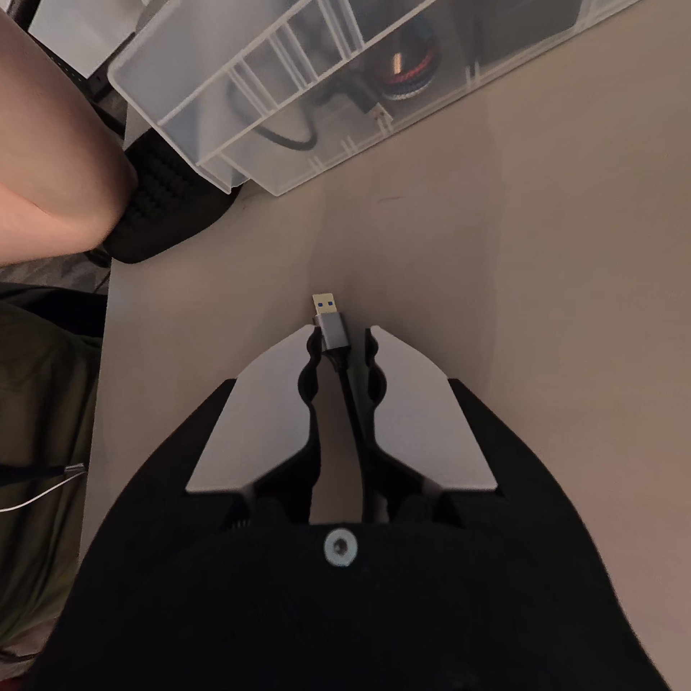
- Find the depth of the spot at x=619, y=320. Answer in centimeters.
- Roughly 11.0 centimeters
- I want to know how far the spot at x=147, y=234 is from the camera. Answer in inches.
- Roughly 9.9 inches
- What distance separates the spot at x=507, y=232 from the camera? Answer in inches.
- Roughly 5.3 inches
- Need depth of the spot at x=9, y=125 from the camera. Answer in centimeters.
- Roughly 17.1 centimeters
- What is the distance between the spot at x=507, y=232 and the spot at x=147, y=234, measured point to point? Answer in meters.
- Roughly 0.278 meters
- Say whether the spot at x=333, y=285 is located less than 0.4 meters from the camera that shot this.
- Yes
